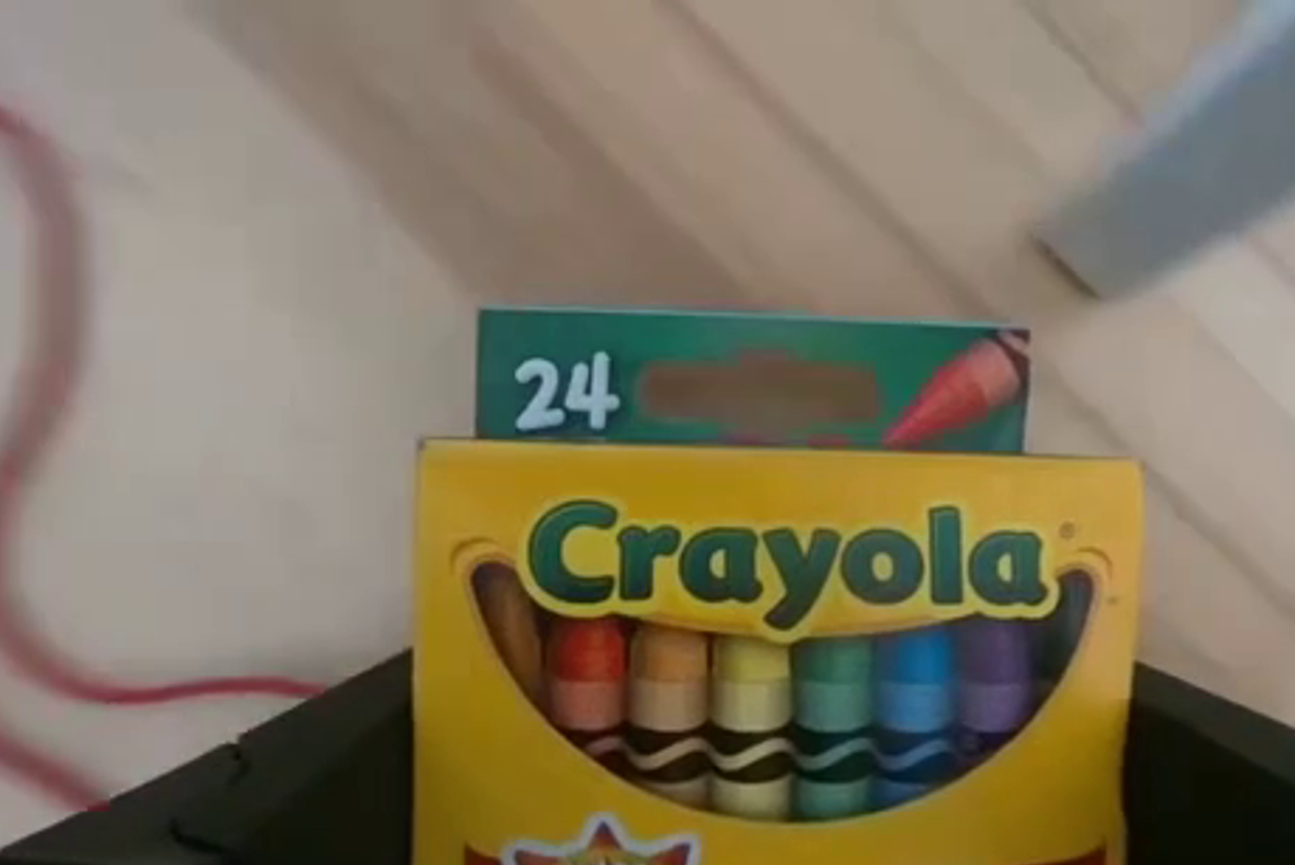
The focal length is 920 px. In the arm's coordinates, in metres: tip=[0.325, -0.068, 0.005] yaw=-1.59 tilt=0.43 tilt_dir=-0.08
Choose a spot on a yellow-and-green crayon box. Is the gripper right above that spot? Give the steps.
Yellow-and-green crayon box: at (660, 587)
Going straight down, the gripper lands at: (776, 667)
Gap right in the image ≈ -0.013 m
Gap up in the image ≈ 0.010 m
Image right, in the arm's axes = (cos(yaw), sin(yaw)) = (cos(-1.59), sin(-1.59)) = (-0.019, -1.000)
Image up, in the arm's axes = (-sin(yaw), cos(yaw)) = (1.000, -0.019)
Move = gap right × image right + gap up × image up = -0.013 × (-0.019, -1.000) + 0.010 × (1.000, -0.019) = (0.010, 0.013) m
Target = tip + move = (0.325, -0.068) + (0.010, 0.013) = (0.335, -0.055) m
Length of the move = √(0.010² + 0.013²) = 0.016 m
Lined up (within 0.02 m)? 0.016 < 0.02, so yes
